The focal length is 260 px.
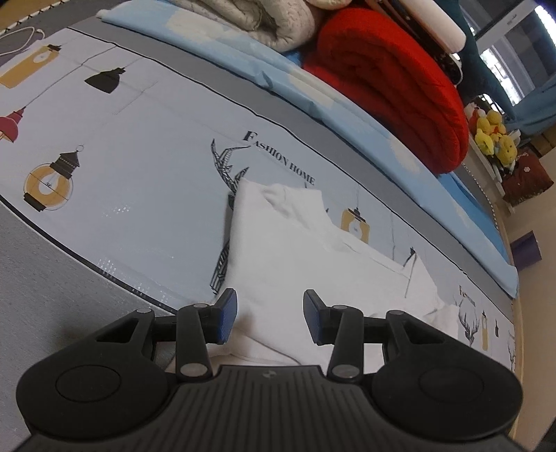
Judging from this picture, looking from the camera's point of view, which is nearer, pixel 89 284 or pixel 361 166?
pixel 89 284

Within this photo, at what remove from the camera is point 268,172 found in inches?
13.95

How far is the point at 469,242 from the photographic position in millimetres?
651

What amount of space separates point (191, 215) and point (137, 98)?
20.0 cm

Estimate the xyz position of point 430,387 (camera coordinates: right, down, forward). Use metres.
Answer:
(0.040, 0.039, 0.047)

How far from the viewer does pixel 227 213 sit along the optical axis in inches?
11.62

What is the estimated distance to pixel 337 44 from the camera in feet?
1.581

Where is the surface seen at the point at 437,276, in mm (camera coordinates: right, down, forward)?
(370, 98, 487)

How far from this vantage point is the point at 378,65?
493mm

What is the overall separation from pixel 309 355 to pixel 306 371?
9.03 inches

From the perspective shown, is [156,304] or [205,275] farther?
[205,275]

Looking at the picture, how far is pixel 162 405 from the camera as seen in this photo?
0.046 meters

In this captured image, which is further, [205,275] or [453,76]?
[453,76]

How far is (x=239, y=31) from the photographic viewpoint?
0.473 metres

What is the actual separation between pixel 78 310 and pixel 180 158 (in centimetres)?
20.8

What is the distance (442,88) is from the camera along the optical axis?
46.9 centimetres

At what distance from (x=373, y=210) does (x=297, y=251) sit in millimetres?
209

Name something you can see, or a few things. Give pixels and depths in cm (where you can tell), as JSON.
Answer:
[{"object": "light blue sheet", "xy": [243, 70], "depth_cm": 42.0}, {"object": "folded red blanket", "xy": [399, 87], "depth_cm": 51.8}, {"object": "purple box", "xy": [526, 250]}, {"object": "beige quilt", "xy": [261, 21], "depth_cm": 46.3}, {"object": "printed bed sheet", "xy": [138, 156], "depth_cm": 26.5}, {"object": "white garment", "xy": [295, 243], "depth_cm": 32.4}]
